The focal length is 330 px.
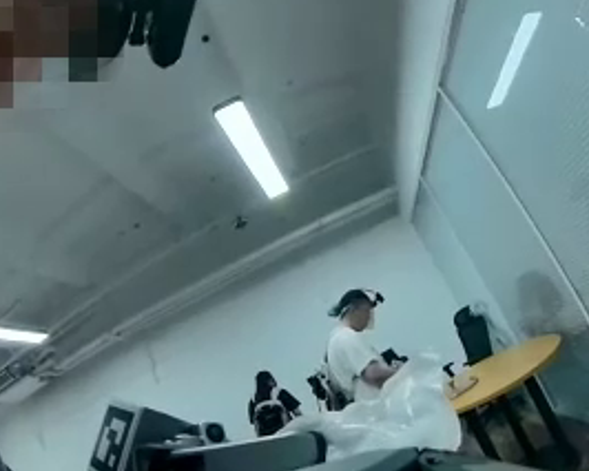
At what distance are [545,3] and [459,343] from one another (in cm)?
331.3

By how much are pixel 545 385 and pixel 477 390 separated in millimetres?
1125

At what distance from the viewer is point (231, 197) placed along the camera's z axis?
14.010 ft

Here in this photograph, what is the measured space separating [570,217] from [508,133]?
0.515 metres

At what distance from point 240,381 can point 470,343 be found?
2.685 m

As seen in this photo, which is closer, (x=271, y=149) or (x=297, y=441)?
(x=297, y=441)

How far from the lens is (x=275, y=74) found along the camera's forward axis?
3030 mm

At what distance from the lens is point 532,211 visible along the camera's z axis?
1386mm

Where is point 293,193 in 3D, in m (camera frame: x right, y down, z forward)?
(-0.021, -0.488, 4.024)

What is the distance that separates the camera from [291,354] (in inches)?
150.40

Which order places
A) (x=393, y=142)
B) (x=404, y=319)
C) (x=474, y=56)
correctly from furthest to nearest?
(x=404, y=319) > (x=393, y=142) > (x=474, y=56)

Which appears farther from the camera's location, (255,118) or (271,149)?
(271,149)

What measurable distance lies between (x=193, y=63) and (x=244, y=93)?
0.552 metres

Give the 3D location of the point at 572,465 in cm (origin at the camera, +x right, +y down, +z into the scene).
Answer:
(148.6, 132.7, 116.9)

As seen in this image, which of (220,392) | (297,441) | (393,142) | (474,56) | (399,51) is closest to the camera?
(297,441)

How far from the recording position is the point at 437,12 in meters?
1.486

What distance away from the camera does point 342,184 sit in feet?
13.463

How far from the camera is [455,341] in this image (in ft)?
10.691

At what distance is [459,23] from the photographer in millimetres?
1376

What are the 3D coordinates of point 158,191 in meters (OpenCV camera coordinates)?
(-1.488, -0.488, 3.817)

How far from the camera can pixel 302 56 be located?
2.926m

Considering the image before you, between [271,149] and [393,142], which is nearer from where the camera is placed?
[393,142]

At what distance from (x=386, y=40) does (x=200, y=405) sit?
4245mm
